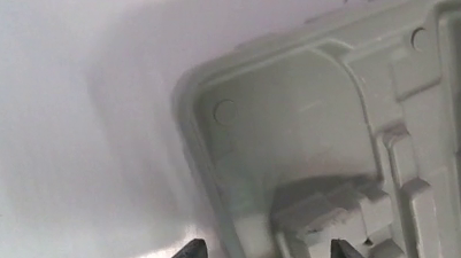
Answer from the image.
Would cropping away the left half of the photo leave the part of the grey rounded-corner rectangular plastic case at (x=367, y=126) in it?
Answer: yes
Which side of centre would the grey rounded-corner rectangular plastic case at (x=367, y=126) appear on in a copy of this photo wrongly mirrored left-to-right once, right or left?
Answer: left
